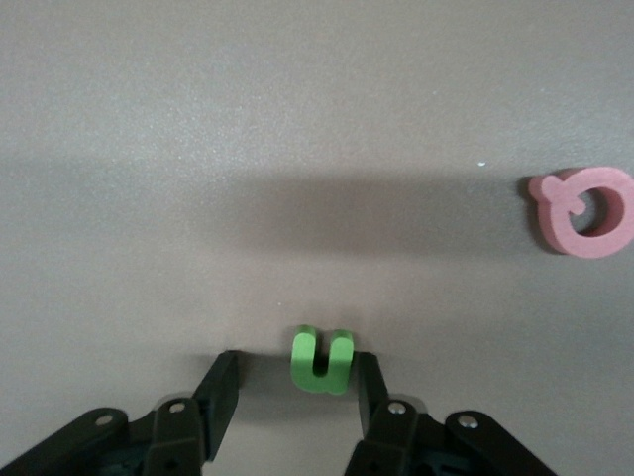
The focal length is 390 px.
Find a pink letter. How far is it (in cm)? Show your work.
Location: (584, 210)
Endpoints: (581, 169), (581, 257)
Size in the image = 257 - 169 = 88 px
Real size ≈ 3.2 cm
Distance = focal length × real size / size in the image = 390 × 3.2 / 88 = 14.2 cm
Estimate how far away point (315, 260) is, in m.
0.149
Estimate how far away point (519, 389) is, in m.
0.155
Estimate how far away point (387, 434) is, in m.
0.101
